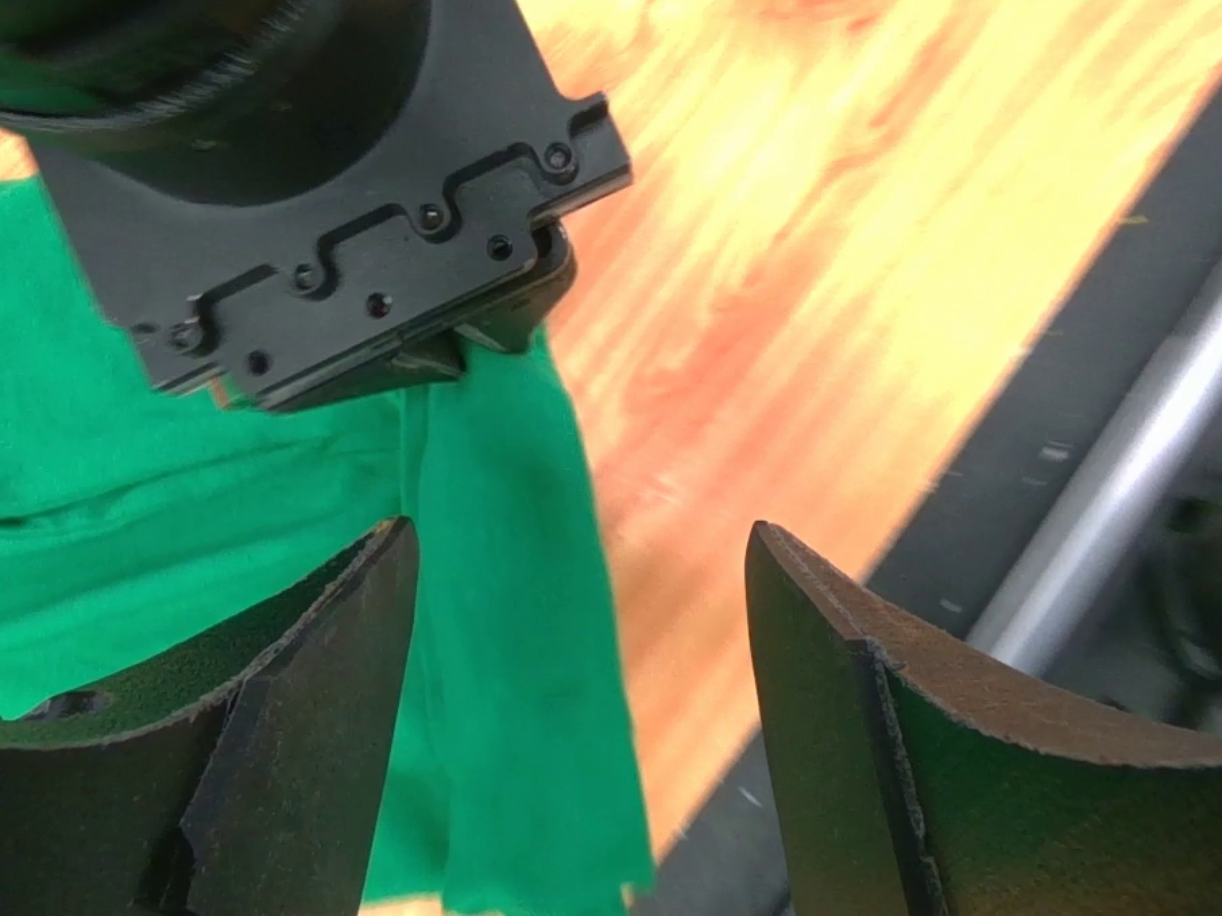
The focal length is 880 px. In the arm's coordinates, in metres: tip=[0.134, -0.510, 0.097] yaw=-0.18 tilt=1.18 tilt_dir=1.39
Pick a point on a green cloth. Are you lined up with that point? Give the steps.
Green cloth: at (0, 520)
Going straight down, the gripper lands at: (582, 595)
Offset right in the image ~ -0.148 m
Offset up in the image ~ 0.018 m
Image right, in the arm's axes = (cos(yaw), sin(yaw)) = (cos(-0.18), sin(-0.18)) = (0.984, -0.179)
Image up, in the arm's axes = (-sin(yaw), cos(yaw)) = (0.179, 0.984)
Move = offset right * image right + offset up * image up = -0.148 * (0.984, -0.179) + 0.018 * (0.179, 0.984) = (-0.142, 0.044) m
Goal = tip + move = (0.134, -0.510) + (-0.142, 0.044) = (-0.008, -0.466) m
Length of the move = sqrt((-0.142)**2 + 0.044**2) = 0.149 m
Lined up (within 0.02 m)? 0.149 >= 0.02, so no
